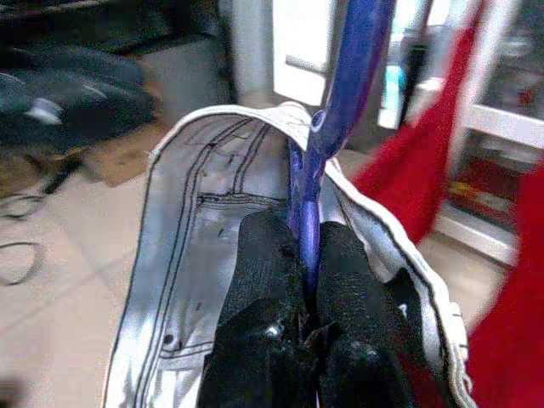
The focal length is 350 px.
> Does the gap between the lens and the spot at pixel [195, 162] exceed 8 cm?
Yes
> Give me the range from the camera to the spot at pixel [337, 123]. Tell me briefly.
Close to 6.4 cm.
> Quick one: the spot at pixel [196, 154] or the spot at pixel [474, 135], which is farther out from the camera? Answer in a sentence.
The spot at pixel [474, 135] is further away.
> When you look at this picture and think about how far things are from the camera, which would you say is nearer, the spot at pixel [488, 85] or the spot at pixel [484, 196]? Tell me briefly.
The spot at pixel [488, 85], I think.
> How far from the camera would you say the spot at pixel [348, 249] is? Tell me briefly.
Approximately 7.5 cm.
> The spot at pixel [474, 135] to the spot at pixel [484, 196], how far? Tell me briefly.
Somewhere around 27.1 cm.
